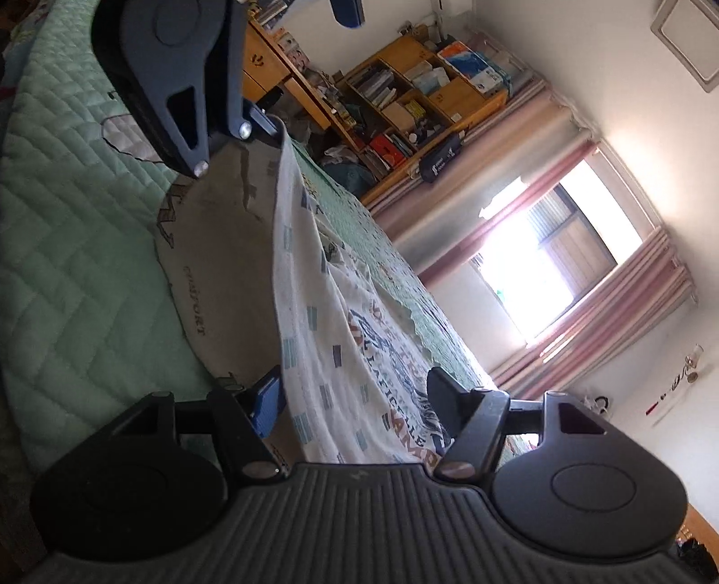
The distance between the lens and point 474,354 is 2.5m.
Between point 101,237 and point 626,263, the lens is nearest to point 101,237.
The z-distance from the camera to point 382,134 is 2.3m.
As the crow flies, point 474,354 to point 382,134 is 1.8m.
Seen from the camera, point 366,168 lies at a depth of 2.4m.
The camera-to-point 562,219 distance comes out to 3.0m.
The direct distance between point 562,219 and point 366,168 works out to 2.2m.
